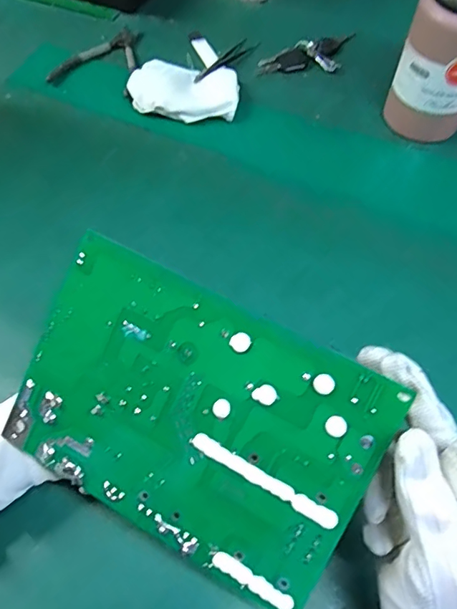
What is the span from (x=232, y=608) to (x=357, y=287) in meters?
0.285

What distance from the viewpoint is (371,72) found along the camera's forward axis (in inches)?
24.07

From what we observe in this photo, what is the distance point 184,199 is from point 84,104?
0.190 metres

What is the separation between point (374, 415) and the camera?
0.779 feet

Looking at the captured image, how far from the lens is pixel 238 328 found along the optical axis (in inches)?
10.06

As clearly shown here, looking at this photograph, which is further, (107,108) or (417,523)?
(107,108)

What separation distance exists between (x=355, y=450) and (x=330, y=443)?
1.3 cm

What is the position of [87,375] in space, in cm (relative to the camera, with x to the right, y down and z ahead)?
(-8.2, 4.1, 27.7)

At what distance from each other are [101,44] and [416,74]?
0.400 m

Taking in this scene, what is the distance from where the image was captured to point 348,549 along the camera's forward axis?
1.083 ft

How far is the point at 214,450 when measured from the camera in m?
0.257

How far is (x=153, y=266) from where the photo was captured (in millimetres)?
269

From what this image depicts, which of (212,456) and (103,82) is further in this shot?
(103,82)

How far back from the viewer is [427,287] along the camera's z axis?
45.4 centimetres

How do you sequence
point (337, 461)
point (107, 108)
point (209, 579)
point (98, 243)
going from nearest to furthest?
point (337, 461), point (98, 243), point (209, 579), point (107, 108)

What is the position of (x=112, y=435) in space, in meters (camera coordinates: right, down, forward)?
(-0.067, 0.075, 0.273)

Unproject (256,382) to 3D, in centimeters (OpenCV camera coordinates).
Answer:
(1.5, 4.1, 25.2)

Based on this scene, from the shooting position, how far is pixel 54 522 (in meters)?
0.338

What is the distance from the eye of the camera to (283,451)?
0.814 feet

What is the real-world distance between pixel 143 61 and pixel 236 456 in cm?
52.7

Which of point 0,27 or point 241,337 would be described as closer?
point 241,337

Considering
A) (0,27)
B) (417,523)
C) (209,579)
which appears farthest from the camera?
(0,27)

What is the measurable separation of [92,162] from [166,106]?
10.9cm
